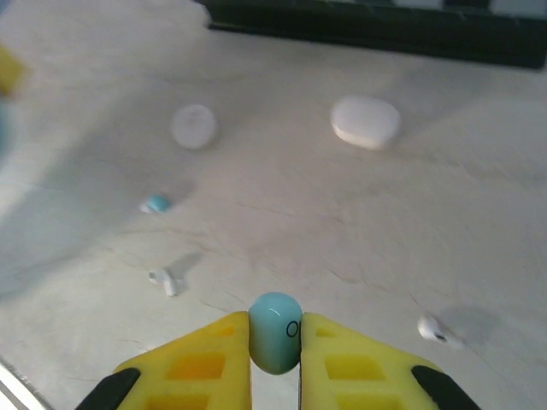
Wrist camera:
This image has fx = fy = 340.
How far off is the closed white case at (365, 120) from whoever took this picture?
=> 296mm
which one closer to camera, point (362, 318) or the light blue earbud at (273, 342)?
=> the light blue earbud at (273, 342)
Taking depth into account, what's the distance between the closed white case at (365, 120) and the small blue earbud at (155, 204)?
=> 218mm
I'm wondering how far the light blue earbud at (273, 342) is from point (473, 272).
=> 241mm
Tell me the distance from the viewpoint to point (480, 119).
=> 297mm
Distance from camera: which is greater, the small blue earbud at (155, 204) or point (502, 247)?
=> the small blue earbud at (155, 204)
